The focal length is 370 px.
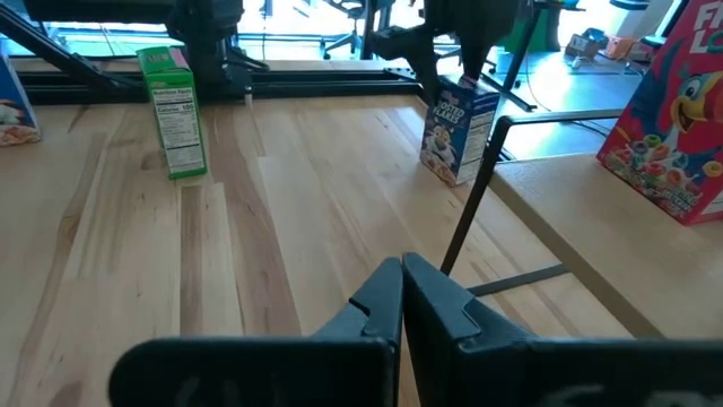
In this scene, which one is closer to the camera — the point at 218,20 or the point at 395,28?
the point at 395,28

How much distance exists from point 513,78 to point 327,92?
3.04 metres

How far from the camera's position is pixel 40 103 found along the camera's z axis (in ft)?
1.66

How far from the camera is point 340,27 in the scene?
343.3 centimetres

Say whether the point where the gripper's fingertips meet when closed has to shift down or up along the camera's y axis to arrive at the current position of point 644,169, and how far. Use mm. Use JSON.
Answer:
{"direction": "up", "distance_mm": 41}

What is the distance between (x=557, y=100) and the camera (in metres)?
3.08

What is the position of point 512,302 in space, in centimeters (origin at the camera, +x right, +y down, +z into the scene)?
(13.5, 9.1, 34.1)

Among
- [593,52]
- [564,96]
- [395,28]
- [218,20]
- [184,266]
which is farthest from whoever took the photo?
[593,52]

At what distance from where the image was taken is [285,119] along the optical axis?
22.33 inches

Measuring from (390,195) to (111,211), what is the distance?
29.9 cm

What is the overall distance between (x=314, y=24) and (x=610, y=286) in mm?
3736

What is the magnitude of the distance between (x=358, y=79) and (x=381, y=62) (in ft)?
0.33

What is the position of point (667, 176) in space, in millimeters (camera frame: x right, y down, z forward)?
(180, -17, 218)

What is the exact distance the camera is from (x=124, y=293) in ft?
0.98

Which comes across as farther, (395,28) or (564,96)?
(564,96)

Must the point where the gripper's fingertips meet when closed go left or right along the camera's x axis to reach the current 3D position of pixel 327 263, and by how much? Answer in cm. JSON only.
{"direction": "left", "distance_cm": 4.9}

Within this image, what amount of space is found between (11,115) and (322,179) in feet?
1.16

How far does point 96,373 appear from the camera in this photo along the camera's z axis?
0.25m

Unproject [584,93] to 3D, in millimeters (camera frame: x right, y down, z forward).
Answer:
(1960, -1004, 3282)

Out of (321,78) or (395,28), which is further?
(321,78)

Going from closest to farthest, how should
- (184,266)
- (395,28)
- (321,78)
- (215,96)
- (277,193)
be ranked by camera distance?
(184,266) → (395,28) → (277,193) → (215,96) → (321,78)

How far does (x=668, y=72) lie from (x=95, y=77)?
646 millimetres

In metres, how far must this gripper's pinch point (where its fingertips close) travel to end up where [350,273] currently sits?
0.24

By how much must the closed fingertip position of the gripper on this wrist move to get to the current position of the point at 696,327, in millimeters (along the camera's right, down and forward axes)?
(128, 33, 44)

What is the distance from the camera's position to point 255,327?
289 millimetres

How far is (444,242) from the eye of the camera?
39.4cm

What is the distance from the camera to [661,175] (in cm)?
22.1
